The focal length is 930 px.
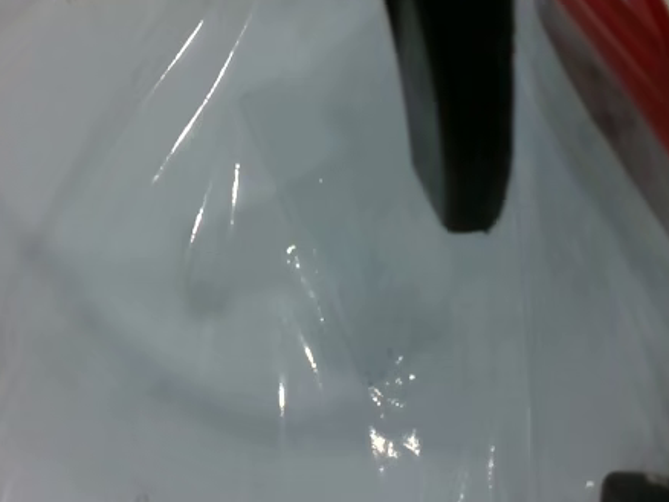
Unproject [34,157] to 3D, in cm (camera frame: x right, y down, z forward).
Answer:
(-8.6, -2.7, 26.6)

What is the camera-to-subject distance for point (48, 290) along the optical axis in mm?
246

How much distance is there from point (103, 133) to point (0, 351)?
7.0 centimetres

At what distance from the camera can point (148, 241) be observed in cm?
23.1

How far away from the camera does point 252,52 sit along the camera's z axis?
28.0 cm

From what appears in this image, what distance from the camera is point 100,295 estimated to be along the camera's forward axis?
0.226 meters

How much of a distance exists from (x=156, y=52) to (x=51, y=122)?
3.8cm

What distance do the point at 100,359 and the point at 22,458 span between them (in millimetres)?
35

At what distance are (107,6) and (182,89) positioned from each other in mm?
40

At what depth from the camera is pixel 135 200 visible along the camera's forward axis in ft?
0.778

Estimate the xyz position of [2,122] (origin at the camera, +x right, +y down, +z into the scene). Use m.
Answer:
(-0.097, -0.037, 0.271)

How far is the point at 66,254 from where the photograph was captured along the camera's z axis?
9.92 inches

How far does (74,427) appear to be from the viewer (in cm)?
21.4

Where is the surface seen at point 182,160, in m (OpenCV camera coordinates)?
(-0.040, -0.023, 0.242)

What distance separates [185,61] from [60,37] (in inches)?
1.57

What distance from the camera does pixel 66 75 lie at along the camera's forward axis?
10.96 inches

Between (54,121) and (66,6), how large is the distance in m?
0.042

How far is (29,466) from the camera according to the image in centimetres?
22.5
